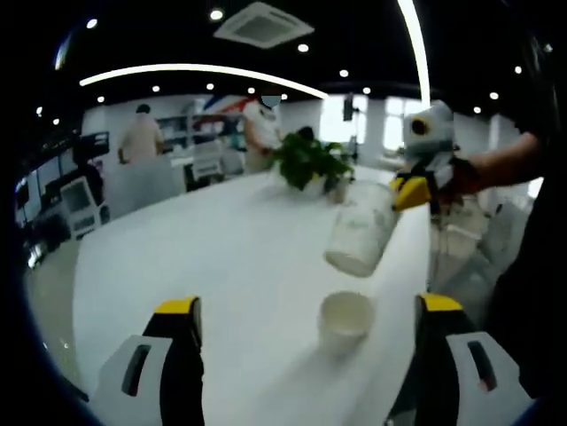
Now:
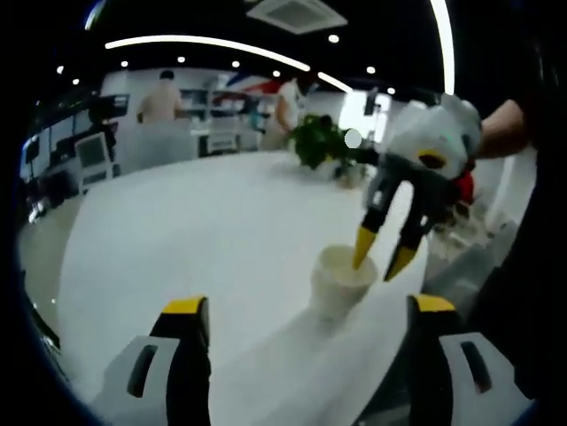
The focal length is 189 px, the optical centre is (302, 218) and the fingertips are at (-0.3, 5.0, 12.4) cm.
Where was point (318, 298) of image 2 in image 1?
[326, 339]
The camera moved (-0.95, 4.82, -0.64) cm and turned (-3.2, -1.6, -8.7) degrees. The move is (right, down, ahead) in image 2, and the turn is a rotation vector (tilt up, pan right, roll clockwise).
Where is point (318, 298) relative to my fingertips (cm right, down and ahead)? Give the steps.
In image 1: (326, 339)
Lens distortion: too large to triangulate
Estimated depth ≈ 21.5 cm
Right of the camera ≈ 1.9 cm
Down from the camera ≈ 9.8 cm
Offset = (right, down, depth) − fingertips = (1.9, 9.8, 21.5) − (-0.3, 5.0, 12.4) = (2.2, 4.8, 9.1) cm
Would the fingertips close on that exact spot? no
